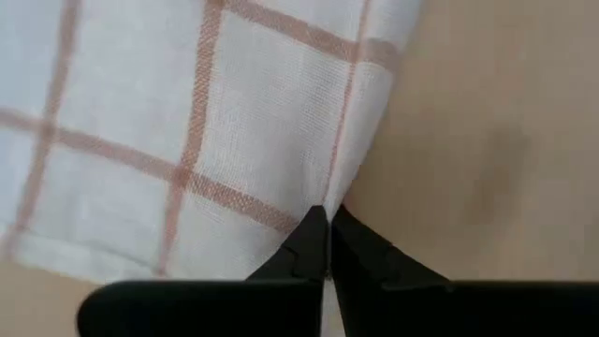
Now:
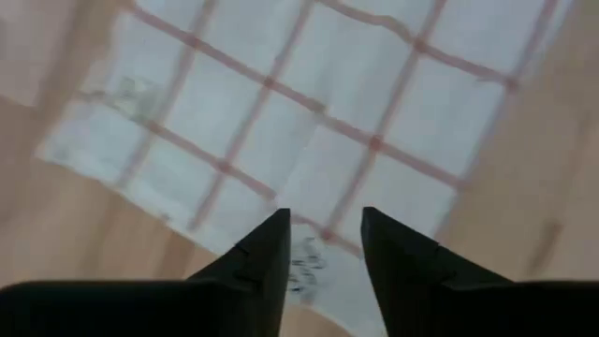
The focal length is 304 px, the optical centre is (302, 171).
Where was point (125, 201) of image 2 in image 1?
out of view
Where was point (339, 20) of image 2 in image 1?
out of view
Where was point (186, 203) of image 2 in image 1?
out of view
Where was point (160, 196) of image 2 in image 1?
out of view
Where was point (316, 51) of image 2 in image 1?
out of view
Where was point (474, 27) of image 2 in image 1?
out of view
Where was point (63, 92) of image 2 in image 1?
out of view
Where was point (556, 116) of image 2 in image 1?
out of view
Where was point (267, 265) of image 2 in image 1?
on the gripper
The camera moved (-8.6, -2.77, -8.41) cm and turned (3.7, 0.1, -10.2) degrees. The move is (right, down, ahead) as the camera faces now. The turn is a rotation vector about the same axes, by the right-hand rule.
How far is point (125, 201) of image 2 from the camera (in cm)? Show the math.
Match in image 1: out of view, so can't triangulate
Depth by eye ≈ 21.3 cm
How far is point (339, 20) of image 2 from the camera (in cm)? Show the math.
Match in image 1: out of view, so can't triangulate
Depth by eye ≈ 20.5 cm
